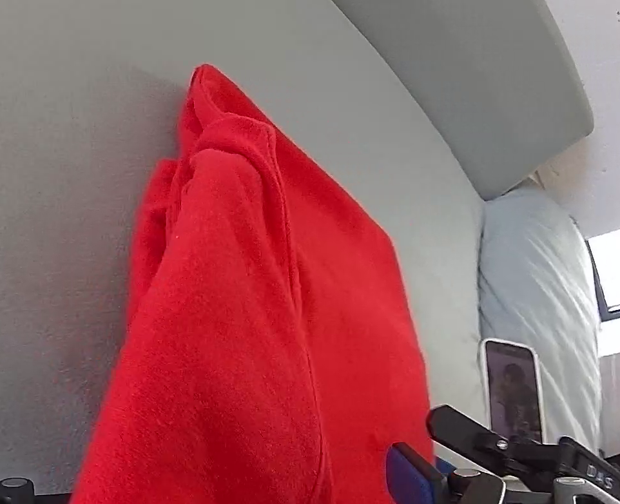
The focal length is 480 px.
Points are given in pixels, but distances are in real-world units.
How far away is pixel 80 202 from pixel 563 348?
1.974 ft

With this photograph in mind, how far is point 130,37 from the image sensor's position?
0.212m

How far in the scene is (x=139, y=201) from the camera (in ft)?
0.570

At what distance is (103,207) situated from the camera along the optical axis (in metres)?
0.157

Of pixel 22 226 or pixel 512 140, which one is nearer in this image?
pixel 22 226

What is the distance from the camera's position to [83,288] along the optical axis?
13.7 centimetres

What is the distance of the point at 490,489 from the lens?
0.283ft

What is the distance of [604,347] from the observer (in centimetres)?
127.2

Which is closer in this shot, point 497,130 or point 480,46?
point 480,46

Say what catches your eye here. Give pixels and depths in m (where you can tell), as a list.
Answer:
- red garment (232,337)
- pale cushion (535,284): 0.611 m
- grey backrest (437,15): 0.553 m

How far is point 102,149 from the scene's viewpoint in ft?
0.553

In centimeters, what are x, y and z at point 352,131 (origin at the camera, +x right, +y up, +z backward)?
(3.5, 10.2, -39.1)

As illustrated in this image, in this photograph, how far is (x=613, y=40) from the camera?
0.645 metres

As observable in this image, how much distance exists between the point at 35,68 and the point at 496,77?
60.5cm

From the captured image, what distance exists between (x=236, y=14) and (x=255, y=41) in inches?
1.00

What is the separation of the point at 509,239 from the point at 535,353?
192mm

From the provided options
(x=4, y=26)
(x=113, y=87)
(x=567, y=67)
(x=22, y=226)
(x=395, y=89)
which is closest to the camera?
(x=22, y=226)

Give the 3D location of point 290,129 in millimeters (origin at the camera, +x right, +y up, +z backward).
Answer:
(-12, 81, -307)
